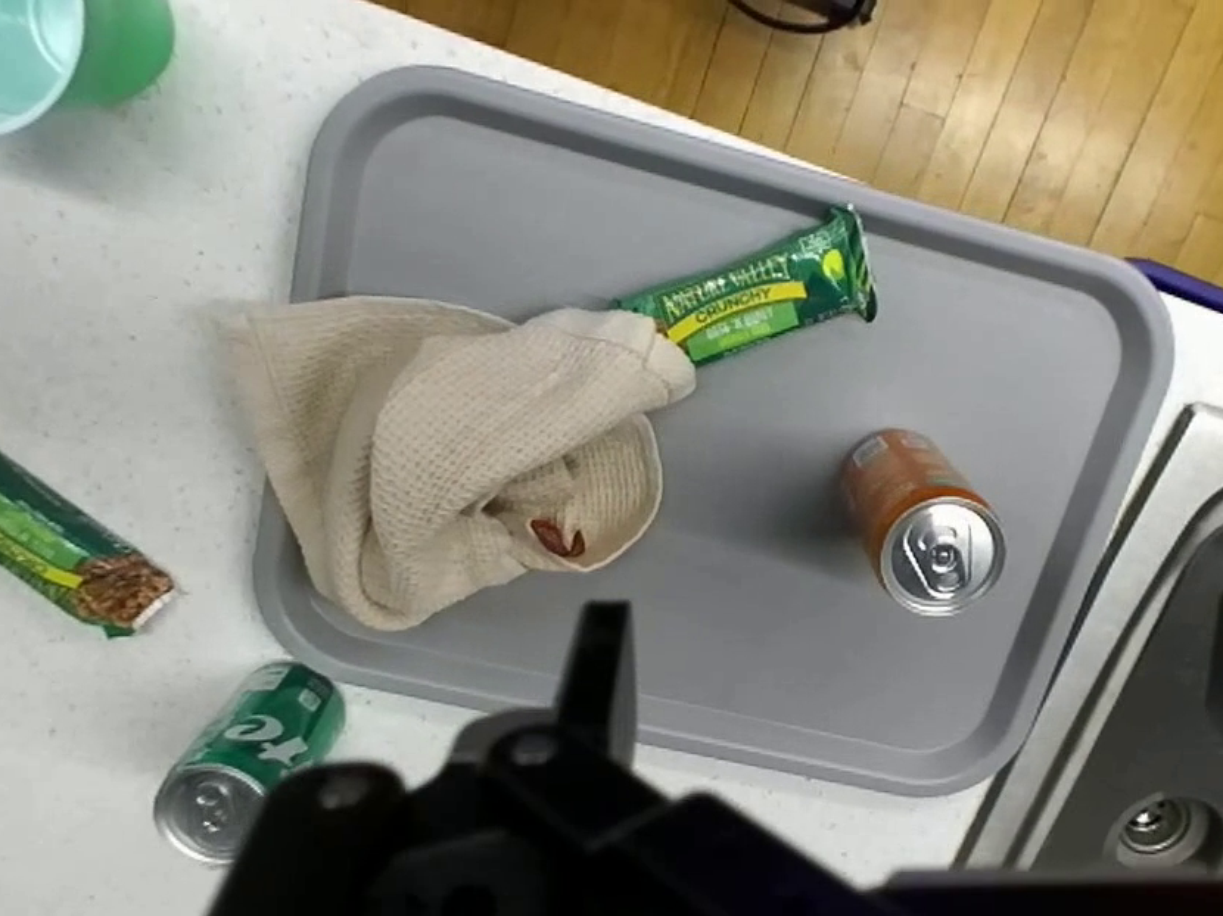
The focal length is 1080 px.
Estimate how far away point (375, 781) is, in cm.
10.7
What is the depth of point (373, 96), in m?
0.464
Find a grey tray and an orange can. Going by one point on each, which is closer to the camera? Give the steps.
Grey tray: at (859, 722), depth ≈ 59.7 cm
Orange can: at (903, 494), depth ≈ 45.8 cm
Depths: 45.8 < 59.7
Closer to the camera: orange can
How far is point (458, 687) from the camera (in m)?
0.562
